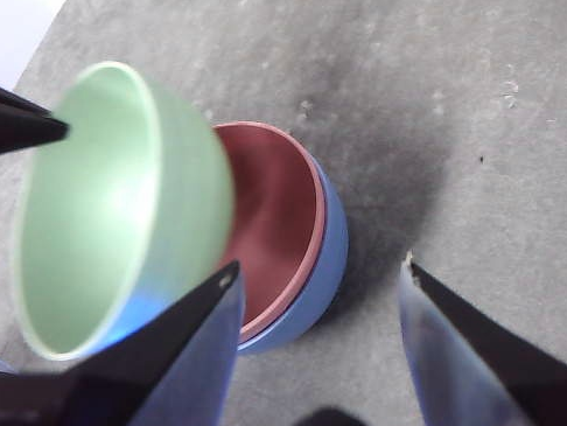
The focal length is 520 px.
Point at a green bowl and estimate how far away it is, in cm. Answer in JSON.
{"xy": [116, 203], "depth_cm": 33.4}
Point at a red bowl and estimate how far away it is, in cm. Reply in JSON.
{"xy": [277, 208], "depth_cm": 39.7}
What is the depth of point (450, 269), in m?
0.33
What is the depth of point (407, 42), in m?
0.44
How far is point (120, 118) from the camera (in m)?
0.31
